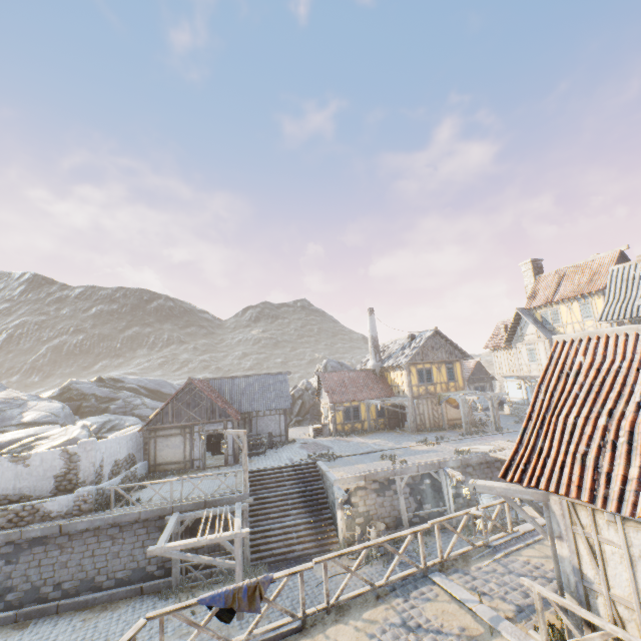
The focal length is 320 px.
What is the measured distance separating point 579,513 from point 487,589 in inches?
149

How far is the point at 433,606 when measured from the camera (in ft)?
24.5

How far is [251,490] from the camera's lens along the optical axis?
61.8 ft

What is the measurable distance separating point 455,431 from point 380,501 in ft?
41.1

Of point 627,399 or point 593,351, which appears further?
point 593,351

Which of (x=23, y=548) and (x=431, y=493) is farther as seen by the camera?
(x=431, y=493)

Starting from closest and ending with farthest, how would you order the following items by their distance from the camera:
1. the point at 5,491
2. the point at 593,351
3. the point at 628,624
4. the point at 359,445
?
the point at 628,624 < the point at 593,351 < the point at 5,491 < the point at 359,445

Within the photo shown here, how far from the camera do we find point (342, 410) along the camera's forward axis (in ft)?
95.8

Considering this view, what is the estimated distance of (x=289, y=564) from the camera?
1537cm

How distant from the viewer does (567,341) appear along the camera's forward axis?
8.52 meters

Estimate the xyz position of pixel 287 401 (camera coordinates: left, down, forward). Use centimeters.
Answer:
(284, 704, 2798)

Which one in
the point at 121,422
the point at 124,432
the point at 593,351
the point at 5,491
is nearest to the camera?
the point at 593,351

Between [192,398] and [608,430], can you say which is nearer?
[608,430]

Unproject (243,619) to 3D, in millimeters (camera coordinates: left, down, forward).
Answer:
(2880, 11237, 12047)

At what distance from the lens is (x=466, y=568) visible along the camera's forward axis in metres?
8.77

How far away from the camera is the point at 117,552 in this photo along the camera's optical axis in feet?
47.1

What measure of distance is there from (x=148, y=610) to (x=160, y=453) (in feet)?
29.9

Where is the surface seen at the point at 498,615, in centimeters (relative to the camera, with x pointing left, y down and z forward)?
(-387, 642, 698)

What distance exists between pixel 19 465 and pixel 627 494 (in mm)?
22047

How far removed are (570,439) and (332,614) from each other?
6629 mm

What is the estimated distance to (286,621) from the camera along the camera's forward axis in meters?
7.09

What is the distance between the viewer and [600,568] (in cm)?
550

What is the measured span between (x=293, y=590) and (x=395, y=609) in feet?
26.5
